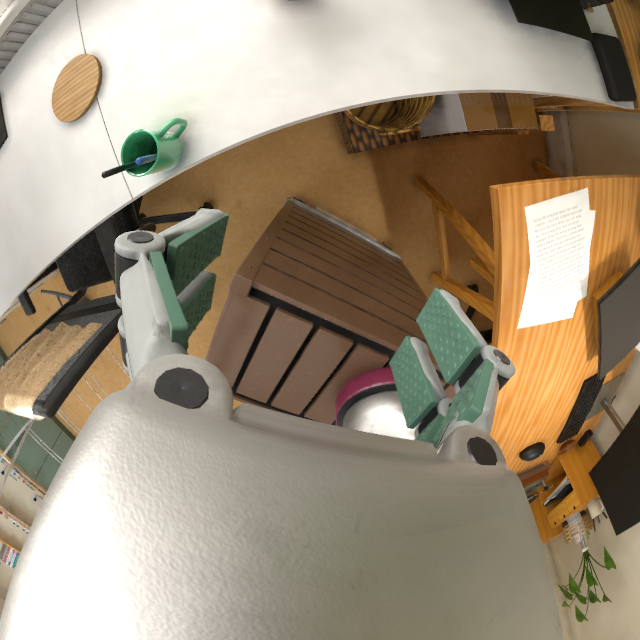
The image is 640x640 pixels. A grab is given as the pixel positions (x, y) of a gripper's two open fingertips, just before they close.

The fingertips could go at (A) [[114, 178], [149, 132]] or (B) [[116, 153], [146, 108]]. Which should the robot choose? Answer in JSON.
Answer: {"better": "A", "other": "misses"}

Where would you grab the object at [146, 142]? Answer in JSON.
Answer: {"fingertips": [[115, 130], [124, 186]]}

